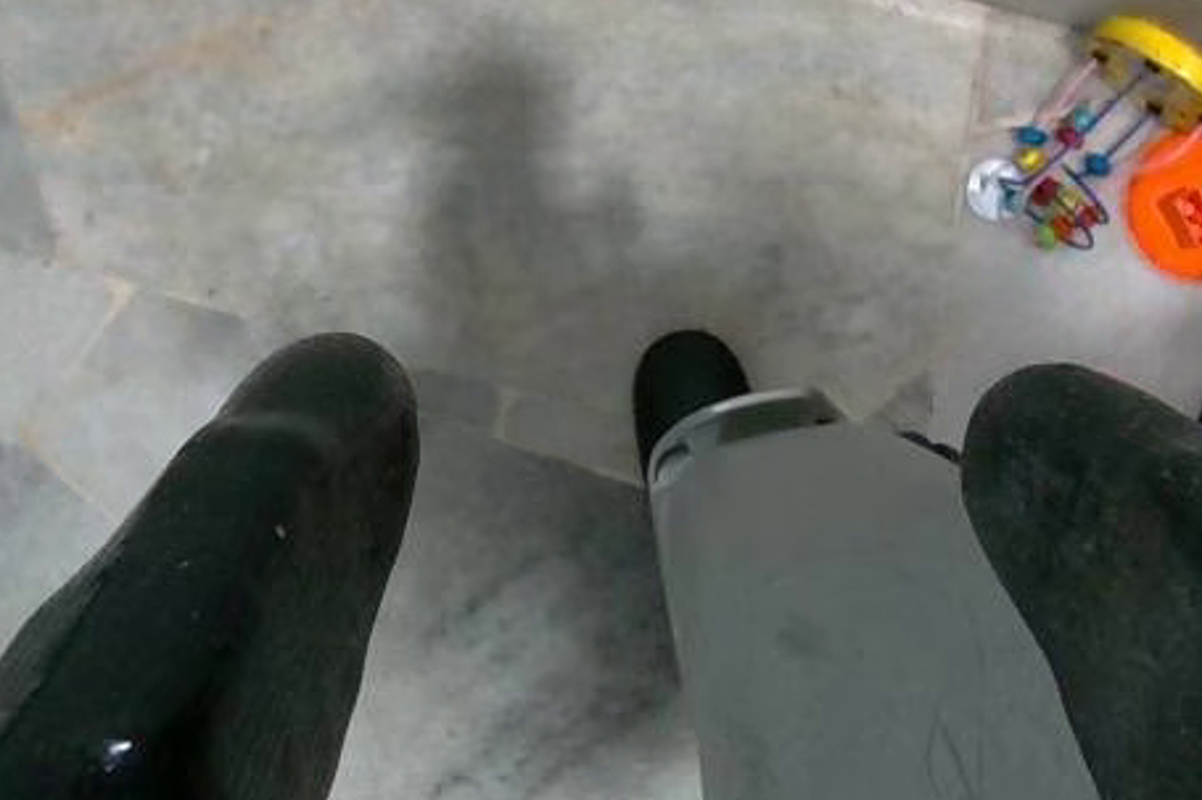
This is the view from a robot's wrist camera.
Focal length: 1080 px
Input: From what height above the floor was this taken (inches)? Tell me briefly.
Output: The lens's height over the floor is 25.2 inches.
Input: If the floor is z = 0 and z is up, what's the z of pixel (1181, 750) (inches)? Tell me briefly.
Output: Measured up from the floor, pixel (1181, 750) is at 22.4 inches.
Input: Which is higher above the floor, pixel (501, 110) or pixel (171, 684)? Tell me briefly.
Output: The one that's higher is pixel (171, 684).
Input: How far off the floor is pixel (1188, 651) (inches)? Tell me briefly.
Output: Pixel (1188, 651) is 22.5 inches above the floor.
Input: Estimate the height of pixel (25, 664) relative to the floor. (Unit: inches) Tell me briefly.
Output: Pixel (25, 664) is 22.9 inches above the floor.
